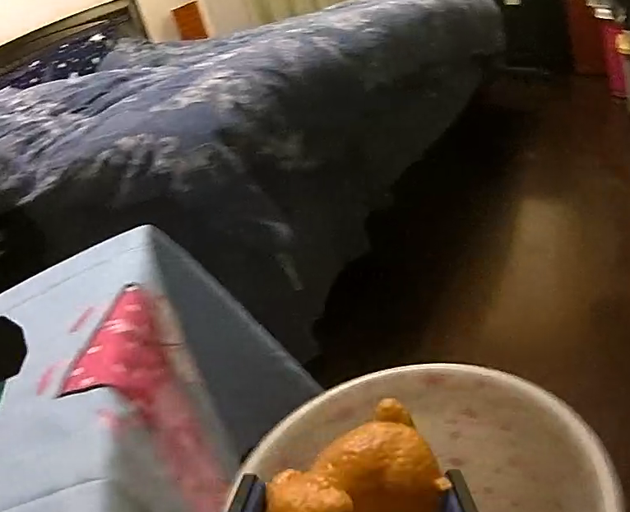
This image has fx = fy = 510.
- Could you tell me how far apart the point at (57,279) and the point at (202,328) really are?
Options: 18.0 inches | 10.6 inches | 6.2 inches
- 6.2 inches
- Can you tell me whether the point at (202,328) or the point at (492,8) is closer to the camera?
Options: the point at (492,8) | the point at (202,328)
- the point at (202,328)
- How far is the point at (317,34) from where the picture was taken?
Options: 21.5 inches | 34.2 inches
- 34.2 inches
